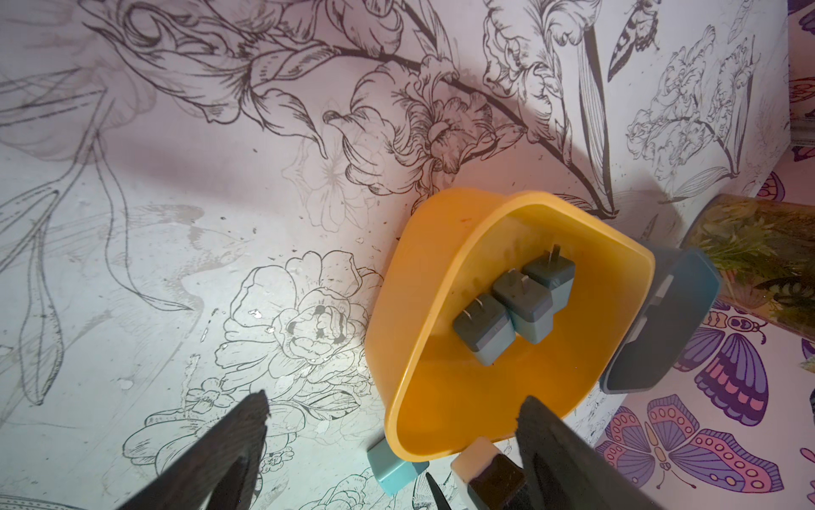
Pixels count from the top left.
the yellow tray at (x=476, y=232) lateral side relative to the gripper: right
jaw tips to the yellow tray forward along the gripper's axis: 0.051 m
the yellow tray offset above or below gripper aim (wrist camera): up by 0.039 m
